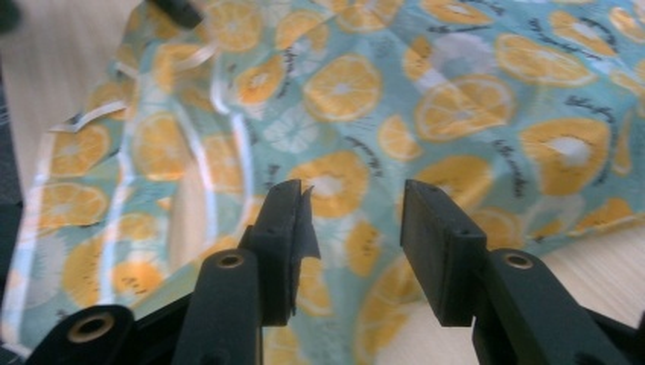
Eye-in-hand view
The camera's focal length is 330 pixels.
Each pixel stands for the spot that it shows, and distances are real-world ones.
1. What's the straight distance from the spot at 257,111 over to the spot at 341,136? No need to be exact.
The 3D distance between the spot at 257,111 and the spot at 341,136 comes to 69mm.
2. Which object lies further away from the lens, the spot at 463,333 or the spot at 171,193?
Between the spot at 463,333 and the spot at 171,193, the more distant from the lens is the spot at 171,193.
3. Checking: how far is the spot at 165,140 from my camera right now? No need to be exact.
The z-distance from the camera to the spot at 165,140 is 231mm.
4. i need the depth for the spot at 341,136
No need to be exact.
The camera sees the spot at 341,136 at a depth of 211mm.
